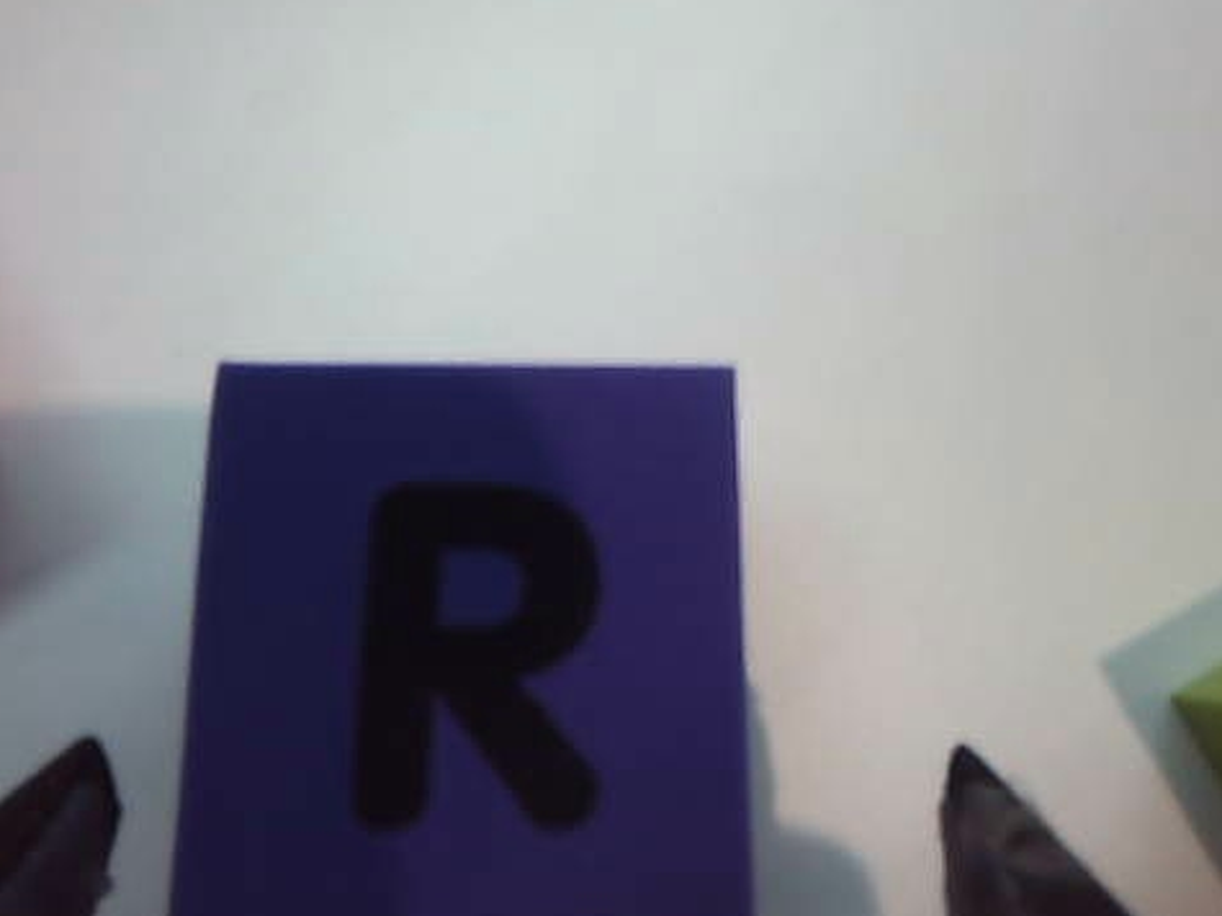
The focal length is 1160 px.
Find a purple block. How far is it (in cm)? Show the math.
Pixel: (302, 837)
Opposite edges: (194, 649), (742, 649)
Size in pixels = 742 - 194 = 548 px
Actual size ≈ 5.0 cm
Depth = focal length × actual size / size in pixels = 1160 × 5.0 / 548 = 10.6 cm
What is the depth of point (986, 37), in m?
0.181
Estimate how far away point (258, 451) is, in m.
0.111
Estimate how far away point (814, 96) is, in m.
0.177
